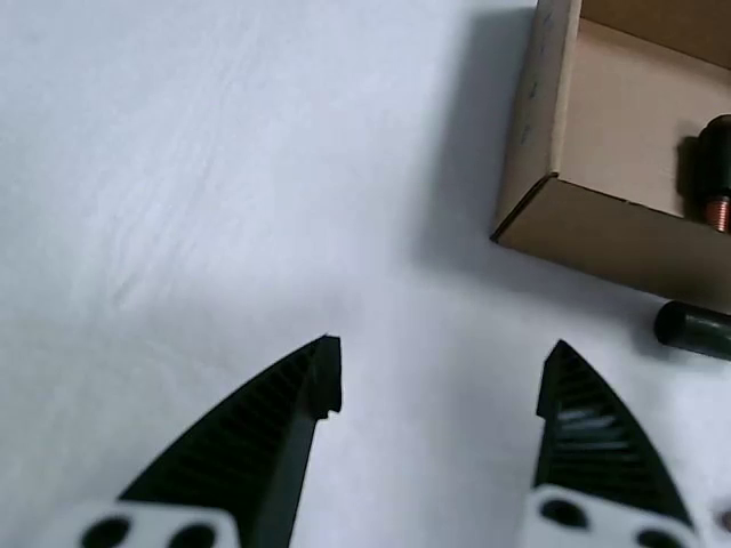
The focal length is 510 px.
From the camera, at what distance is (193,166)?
21.9 cm

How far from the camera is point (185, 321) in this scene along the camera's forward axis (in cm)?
18.8

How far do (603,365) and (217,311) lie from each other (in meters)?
0.153

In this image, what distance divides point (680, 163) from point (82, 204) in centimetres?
27.7

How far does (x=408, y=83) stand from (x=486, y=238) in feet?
0.304

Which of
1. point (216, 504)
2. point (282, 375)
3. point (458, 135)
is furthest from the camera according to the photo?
point (458, 135)

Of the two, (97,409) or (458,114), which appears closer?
(97,409)

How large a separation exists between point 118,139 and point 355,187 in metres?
0.102

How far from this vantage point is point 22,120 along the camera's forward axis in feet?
0.707

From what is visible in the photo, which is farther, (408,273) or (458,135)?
(458,135)

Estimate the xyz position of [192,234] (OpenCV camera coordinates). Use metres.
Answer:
(-0.069, -0.016, 0.205)

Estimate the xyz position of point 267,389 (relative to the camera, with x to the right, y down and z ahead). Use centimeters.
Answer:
(-2.1, 2.5, 10.9)

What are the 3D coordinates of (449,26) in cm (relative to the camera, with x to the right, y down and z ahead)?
(4.6, -13.6, 28.5)

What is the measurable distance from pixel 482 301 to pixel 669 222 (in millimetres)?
72

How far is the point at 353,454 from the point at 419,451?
0.93 inches

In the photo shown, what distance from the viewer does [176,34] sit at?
25.1cm

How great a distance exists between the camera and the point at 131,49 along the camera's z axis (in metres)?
0.242

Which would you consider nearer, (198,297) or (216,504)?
(216,504)

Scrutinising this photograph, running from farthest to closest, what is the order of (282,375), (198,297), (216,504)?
(198,297)
(282,375)
(216,504)

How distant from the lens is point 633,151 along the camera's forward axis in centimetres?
26.0

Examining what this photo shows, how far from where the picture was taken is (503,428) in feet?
0.623

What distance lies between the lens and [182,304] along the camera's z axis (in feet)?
0.627

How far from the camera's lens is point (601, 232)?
196 millimetres
